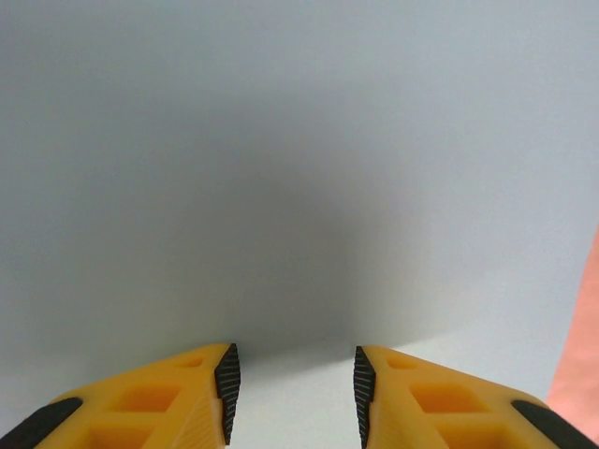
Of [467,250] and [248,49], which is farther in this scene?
[467,250]

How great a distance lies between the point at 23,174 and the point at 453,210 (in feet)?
0.320

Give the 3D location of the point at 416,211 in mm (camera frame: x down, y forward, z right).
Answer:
(-4, 92, 31)

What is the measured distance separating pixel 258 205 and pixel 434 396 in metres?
0.053

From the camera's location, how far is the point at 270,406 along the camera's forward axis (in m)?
0.096

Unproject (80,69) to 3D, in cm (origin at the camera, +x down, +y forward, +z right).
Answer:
(-3.0, 7.0, -4.1)

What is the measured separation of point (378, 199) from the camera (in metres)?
0.089

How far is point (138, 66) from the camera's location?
72 mm

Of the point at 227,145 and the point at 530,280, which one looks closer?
the point at 227,145

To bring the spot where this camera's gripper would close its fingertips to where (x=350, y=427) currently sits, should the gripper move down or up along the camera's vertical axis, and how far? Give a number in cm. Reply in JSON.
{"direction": "down", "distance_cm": 2.3}

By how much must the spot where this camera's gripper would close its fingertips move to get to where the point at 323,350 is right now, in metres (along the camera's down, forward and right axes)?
(-0.002, 0.002, 0.007)

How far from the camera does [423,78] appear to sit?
84mm

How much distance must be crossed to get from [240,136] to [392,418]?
2.48 inches

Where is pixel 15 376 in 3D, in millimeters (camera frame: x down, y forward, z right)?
(34, 83, -63)

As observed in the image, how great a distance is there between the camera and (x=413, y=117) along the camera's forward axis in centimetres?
8.6

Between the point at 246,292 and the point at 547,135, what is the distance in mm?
87

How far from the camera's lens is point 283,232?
3.41 inches

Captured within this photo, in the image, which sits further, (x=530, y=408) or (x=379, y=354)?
(x=379, y=354)

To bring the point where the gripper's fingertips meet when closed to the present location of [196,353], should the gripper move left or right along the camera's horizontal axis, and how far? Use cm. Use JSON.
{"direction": "left", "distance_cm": 2.3}

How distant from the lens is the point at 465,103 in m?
0.087

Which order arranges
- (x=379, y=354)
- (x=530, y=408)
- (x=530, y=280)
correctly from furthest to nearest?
1. (x=530, y=280)
2. (x=379, y=354)
3. (x=530, y=408)

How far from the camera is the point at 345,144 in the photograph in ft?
0.276

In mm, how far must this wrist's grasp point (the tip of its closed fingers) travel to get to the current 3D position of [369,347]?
19

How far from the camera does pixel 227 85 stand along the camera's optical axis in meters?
0.076

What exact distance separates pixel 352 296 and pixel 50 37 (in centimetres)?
8.5

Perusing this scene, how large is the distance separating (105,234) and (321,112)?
54mm

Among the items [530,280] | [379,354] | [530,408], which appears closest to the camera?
[530,408]
